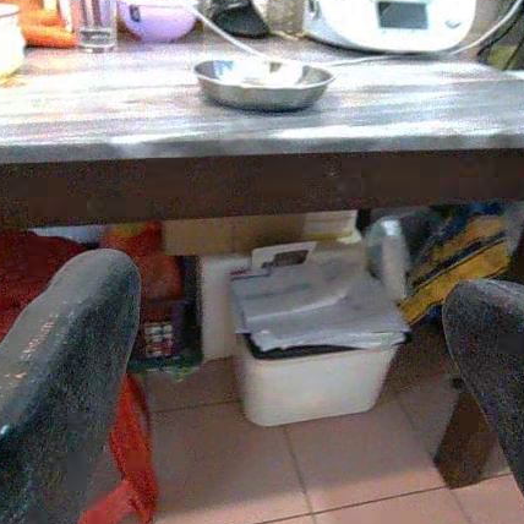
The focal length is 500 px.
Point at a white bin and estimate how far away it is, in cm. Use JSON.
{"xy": [340, 383], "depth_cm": 98.9}
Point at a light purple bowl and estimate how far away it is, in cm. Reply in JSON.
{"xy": [156, 17], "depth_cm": 79.8}
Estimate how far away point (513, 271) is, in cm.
72.2
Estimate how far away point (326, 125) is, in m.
0.483
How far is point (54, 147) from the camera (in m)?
0.405
